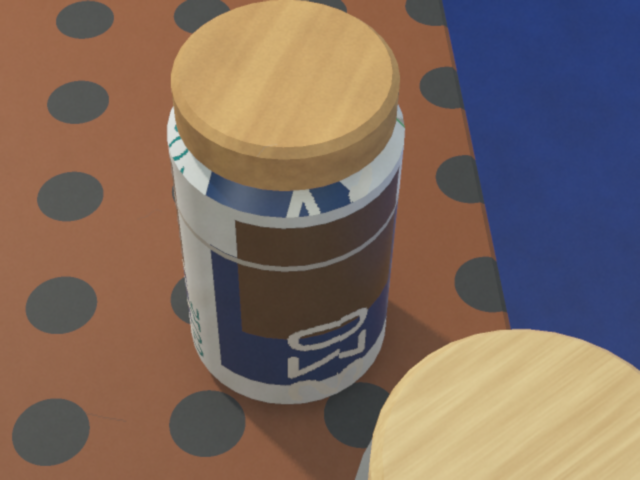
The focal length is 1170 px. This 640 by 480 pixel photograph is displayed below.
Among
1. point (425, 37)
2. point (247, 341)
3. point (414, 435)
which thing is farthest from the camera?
point (425, 37)

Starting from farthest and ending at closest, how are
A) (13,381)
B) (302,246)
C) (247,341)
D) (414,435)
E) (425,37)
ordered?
(425,37) > (13,381) > (247,341) > (302,246) > (414,435)

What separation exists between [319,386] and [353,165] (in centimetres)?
9.0

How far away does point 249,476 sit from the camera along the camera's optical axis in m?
0.34

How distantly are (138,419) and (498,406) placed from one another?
171 millimetres

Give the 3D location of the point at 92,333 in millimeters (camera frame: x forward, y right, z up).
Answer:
(373, -72, -30)

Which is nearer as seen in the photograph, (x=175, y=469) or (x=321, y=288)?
(x=321, y=288)

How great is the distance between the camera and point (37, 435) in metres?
0.35

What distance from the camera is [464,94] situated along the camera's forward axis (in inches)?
53.42

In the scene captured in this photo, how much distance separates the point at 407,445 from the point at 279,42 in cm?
12.6

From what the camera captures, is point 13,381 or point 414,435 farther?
point 13,381

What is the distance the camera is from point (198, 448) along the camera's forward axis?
13.68 inches

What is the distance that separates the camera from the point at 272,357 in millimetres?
331

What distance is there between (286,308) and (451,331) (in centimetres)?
8.2

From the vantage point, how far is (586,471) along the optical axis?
200 mm

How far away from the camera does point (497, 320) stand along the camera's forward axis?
1.241 feet

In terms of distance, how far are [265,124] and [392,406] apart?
0.09 meters

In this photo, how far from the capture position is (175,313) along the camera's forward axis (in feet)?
1.24

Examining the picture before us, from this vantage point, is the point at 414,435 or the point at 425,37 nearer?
the point at 414,435

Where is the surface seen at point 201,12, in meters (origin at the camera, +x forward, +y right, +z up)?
(0.471, -0.048, 0.091)

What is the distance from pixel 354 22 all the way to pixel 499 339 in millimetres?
112

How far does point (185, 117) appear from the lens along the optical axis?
27.8 cm

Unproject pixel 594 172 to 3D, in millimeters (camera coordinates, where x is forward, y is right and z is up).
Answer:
(1283, 300, 74)
